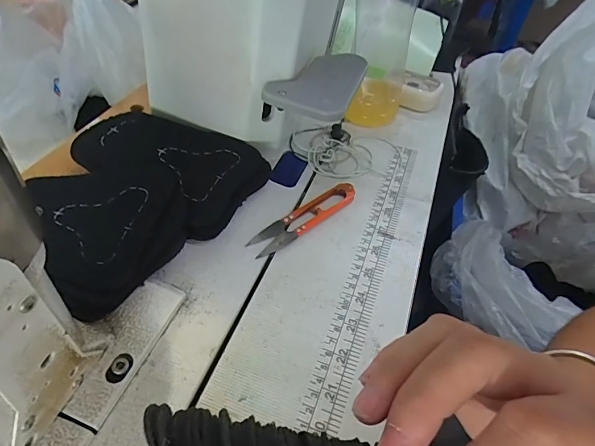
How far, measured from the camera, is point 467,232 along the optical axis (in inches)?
22.82

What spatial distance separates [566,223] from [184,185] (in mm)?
630

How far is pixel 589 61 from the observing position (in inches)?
21.27

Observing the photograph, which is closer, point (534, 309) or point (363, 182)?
point (363, 182)

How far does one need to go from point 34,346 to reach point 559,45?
68.8cm

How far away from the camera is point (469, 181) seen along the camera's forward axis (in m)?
0.520

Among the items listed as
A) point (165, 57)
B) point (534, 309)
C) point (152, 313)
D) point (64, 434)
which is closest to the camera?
point (64, 434)

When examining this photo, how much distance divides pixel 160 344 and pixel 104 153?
169mm

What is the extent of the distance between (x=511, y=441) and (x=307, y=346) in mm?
176

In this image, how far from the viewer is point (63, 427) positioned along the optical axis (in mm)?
220

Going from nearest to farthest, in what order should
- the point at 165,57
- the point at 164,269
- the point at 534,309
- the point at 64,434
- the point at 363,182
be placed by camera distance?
the point at 64,434, the point at 164,269, the point at 165,57, the point at 363,182, the point at 534,309

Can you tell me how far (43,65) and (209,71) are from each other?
0.726ft

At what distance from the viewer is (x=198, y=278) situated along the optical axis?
0.306 m

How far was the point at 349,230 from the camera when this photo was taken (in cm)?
35.8

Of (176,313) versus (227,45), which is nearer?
(176,313)

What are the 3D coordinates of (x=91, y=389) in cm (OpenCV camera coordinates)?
(-12.2, 9.9, 23.5)

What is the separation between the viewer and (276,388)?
0.258m

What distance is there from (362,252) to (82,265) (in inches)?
8.39

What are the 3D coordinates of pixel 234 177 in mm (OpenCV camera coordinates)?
(-55, -39, 346)

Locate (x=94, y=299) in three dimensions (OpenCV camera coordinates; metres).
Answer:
(-0.128, 0.048, 0.250)

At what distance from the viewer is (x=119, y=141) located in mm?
340

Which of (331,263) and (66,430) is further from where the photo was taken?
(331,263)

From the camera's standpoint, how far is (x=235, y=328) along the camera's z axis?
286mm
